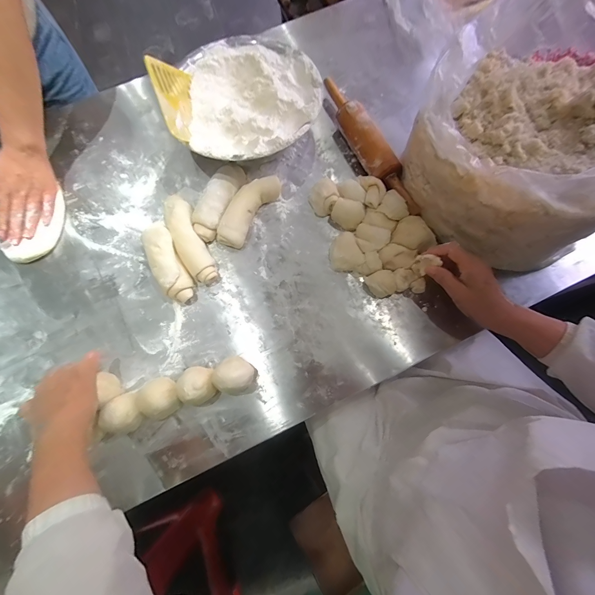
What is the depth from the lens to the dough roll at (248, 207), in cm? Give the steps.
Edges: (274, 175), (223, 244)
Physical size parallel to the image plane ≈ 15.6 cm
Size in the image = √((274 - 223)² + (244 - 175)²) = 86 px
Focal length ≈ 280 px
Distance from the camera = focal length · physical size / size in the image = 280 · 15.6 / 86 = 50.8 cm
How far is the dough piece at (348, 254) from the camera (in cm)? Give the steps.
Edges: (346, 231), (347, 272)
Physical size parallel to the image plane ≈ 7.1 cm
Size in the image = √((347 - 346)² + (272 - 231)²) = 41 px
Distance from the camera = focal length · physical size / size in the image = 280 · 7.1 / 41 = 48.5 cm
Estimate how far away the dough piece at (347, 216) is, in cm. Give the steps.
Edges: (331, 210), (364, 218)
Physical size parallel to the image plane ≈ 6.0 cm
Size in the image = √((364 - 331)² + (218 - 210)²) = 34 px
Distance from the camera = focal length · physical size / size in the image = 280 · 6.0 / 34 = 49.4 cm
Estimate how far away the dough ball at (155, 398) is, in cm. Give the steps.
Edges: (135, 402), (180, 402)
Physical size parallel to the image plane ≈ 6.7 cm
Size in the image = 180 - 135 = 45 px
Distance from the camera = focal length · physical size / size in the image = 280 · 6.7 / 45 = 41.7 cm
